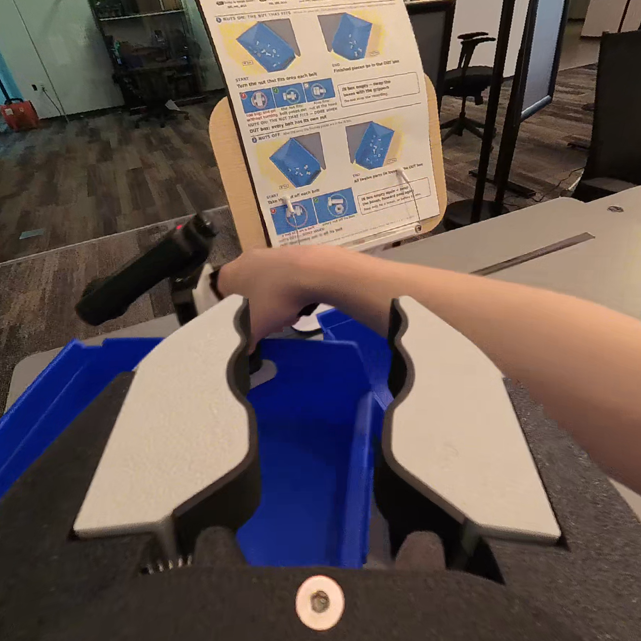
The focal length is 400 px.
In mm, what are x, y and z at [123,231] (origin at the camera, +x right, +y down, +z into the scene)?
(-1374, -627, 2780)

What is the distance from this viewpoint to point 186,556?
0.066 meters

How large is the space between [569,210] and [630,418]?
88.6cm

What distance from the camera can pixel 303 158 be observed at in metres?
0.538

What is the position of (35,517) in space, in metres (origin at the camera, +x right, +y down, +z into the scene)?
(-0.044, 0.030, 0.062)

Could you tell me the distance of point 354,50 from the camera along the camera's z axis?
538 mm

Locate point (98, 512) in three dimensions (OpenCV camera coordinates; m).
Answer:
(-0.035, 0.030, 0.063)

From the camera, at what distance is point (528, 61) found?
92.9 cm

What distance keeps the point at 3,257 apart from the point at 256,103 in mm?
2930

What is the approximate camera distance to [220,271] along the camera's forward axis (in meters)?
0.343

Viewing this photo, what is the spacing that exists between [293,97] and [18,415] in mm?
465

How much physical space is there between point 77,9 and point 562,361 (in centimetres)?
700.1

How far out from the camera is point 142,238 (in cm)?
266.2

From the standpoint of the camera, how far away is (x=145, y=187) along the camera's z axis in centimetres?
345.1

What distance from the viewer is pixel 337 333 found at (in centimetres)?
50.8

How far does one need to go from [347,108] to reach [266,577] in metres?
0.593

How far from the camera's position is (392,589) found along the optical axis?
5.0 centimetres

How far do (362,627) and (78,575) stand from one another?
0.129 ft
